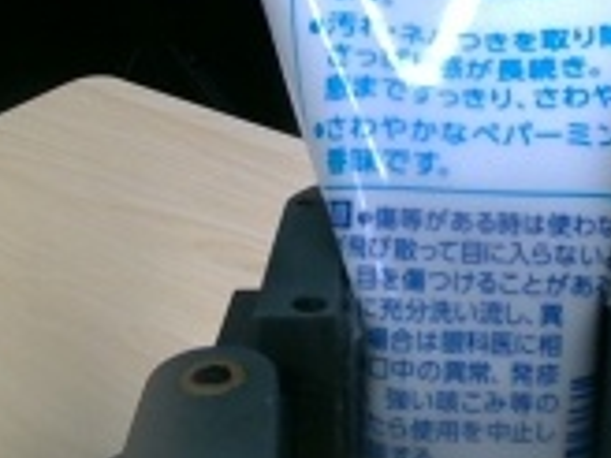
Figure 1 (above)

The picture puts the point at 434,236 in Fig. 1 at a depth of 8 centimeters.
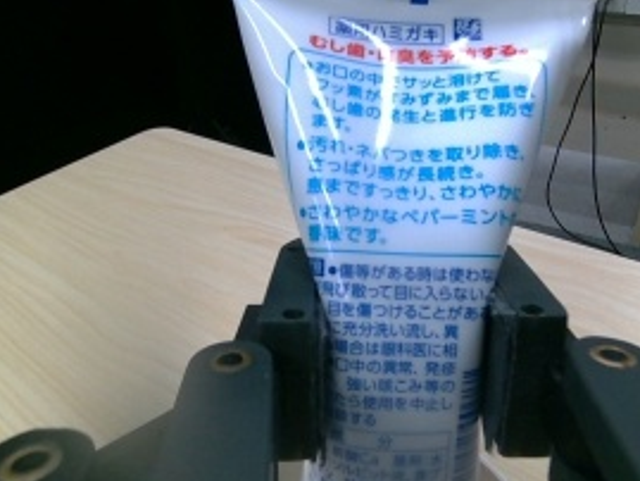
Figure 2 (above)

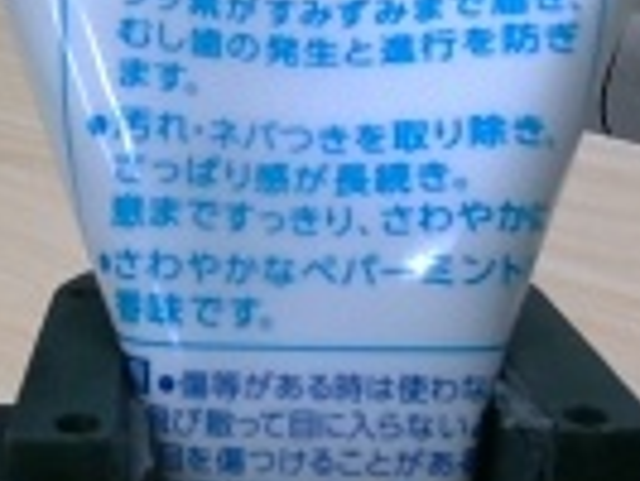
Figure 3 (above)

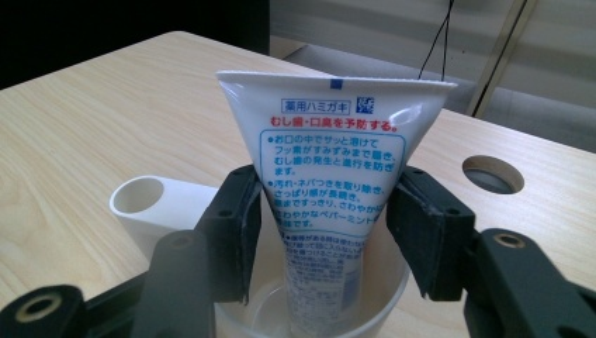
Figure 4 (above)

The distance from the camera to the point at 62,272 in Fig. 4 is 21 centimeters.
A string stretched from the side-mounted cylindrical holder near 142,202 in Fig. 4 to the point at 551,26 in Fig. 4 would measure 139 centimeters.
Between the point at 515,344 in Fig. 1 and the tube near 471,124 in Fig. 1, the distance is 2 centimeters.
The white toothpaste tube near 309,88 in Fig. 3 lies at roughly 8 centimeters from the camera.
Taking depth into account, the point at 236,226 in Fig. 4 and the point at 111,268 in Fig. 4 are 19 centimeters apart.
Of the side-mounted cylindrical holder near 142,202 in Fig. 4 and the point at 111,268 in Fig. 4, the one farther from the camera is the point at 111,268 in Fig. 4.
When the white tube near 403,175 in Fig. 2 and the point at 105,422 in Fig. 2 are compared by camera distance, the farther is the point at 105,422 in Fig. 2.
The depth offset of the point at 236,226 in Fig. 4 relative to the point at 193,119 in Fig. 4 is -27 centimeters.
